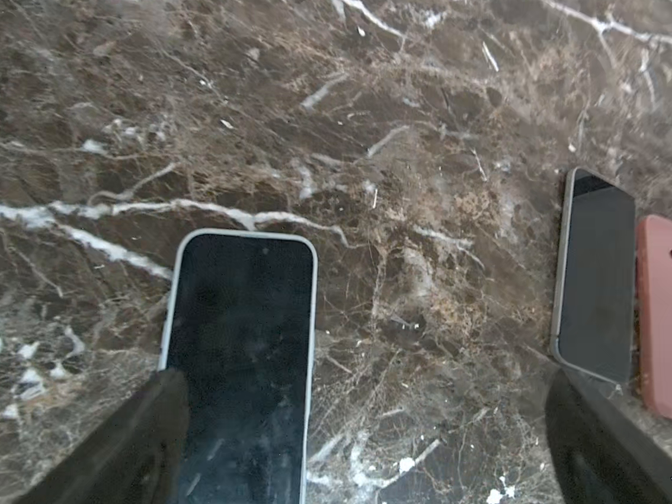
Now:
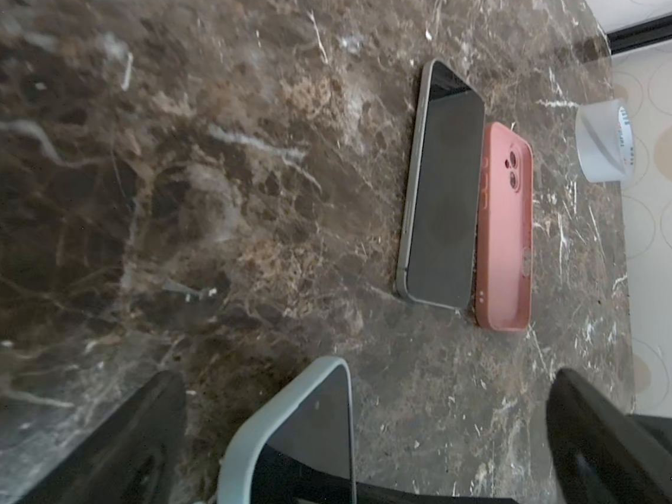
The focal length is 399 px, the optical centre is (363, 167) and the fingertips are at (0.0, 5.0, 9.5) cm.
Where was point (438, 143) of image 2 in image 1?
[585, 234]
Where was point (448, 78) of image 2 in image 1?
[591, 181]
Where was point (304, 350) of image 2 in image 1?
[475, 380]
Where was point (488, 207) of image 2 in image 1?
[647, 294]
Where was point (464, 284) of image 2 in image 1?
[624, 362]
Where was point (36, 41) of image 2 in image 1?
[340, 188]
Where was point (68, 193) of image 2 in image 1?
[350, 261]
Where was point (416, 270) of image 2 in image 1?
[568, 340]
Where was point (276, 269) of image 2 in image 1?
[454, 319]
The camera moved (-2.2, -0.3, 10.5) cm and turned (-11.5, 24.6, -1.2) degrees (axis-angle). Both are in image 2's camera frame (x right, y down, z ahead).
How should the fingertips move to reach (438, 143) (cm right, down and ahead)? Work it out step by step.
Same point in image 1: (585, 234)
Lens distortion: small
Without the rotation = (585, 234) rotated by (11.5, -24.6, 1.2) degrees = (392, 151)
Shift in x = 392 − 438 = -46 px
Pixels from centre = 392 − 363 = 29 px
Depth = (focal length × move right − pixels from centre × move ahead) ÷ shift = (399 × (-2.2) − 29 × 10.5) ÷ (-46) = (-877.8 − 304.5) ÷ (-46) = -1182.3 ÷ (-46) = 25.7 cm
Right of the camera = (x − centre x) × depth ÷ focal length = (438 − 363) × 25.7 ÷ 399 = 4.8 cm
Down from the camera = (y − centre y) × depth ÷ focal length = (143 − 167) × 25.7 ÷ 399 = -1.5 cm
From the fingertips = (right, down, depth) − fingertips = (4.8, -1.5, 25.7) − (0.0, 5.0, 9.5) = (4.8, -6.5, 16.2) cm
Would the fingertips close on that exact spot? no
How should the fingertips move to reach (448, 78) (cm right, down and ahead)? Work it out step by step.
Same point in image 1: (591, 181)
Lens distortion: small
Without the rotation = (591, 181) rotated by (11.5, -24.6, 1.2) degrees = (400, 105)
Shift in x = 400 − 448 = -48 px
Pixels from centre = 400 − 363 = 37 px
Depth = (focal length × move right − pixels from centre × move ahead) ÷ shift = (399 × (-2.2) − 37 × 10.5) ÷ (-48) = (-877.8 − 388.5) ÷ (-48) = -1266.3 ÷ (-48) = 26.4 cm
Right of the camera ≈ 5.7 cm
Down from the camera ≈ -5.6 cm
From the fingertips = (right, down, depth) − fingertips = (5.7, -5.6, 26.4) − (0.0, 5.0, 9.5) = (5.7, -10.6, 16.9) cm
Would the fingertips close on that exact spot? no
